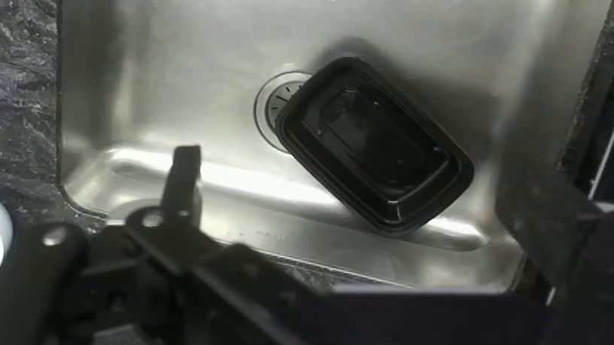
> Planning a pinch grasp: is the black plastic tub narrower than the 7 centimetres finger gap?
no
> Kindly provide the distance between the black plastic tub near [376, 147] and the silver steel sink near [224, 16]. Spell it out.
twenty-six centimetres
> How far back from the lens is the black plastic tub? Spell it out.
seventy centimetres
